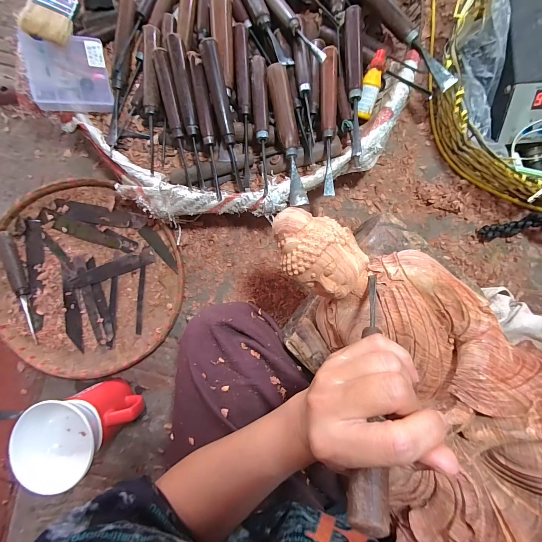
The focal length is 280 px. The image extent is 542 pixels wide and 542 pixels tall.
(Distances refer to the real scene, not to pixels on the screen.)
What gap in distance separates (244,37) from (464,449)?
0.495 meters

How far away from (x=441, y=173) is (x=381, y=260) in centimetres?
24.9

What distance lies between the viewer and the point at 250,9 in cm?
35.7

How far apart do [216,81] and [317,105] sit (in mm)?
126

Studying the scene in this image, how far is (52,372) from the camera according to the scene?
422mm

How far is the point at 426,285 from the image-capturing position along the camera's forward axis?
245mm

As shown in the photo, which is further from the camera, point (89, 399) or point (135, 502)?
point (89, 399)

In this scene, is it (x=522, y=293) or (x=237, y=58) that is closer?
(x=237, y=58)

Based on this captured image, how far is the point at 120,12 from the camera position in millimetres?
342

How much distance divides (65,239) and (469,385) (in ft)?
1.808

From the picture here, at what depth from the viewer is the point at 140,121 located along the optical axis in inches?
14.93

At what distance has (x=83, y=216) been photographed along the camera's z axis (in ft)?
1.416

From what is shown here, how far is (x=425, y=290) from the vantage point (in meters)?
0.246

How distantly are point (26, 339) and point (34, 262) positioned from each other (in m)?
0.124

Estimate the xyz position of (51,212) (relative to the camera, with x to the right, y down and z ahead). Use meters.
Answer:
(-0.341, -0.090, 0.432)

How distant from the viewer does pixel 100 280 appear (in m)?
0.437

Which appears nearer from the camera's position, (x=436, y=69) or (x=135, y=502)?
(x=135, y=502)

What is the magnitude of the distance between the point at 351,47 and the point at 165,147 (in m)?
0.264

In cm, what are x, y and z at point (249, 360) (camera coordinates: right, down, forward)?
(-2.4, 9.8, 30.6)

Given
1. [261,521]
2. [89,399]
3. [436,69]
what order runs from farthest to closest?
[89,399] > [436,69] > [261,521]

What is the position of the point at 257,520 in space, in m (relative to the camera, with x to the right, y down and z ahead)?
(-0.014, 0.260, 0.289)

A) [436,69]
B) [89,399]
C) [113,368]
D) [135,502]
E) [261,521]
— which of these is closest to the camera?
[135,502]

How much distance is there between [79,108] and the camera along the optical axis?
364 millimetres
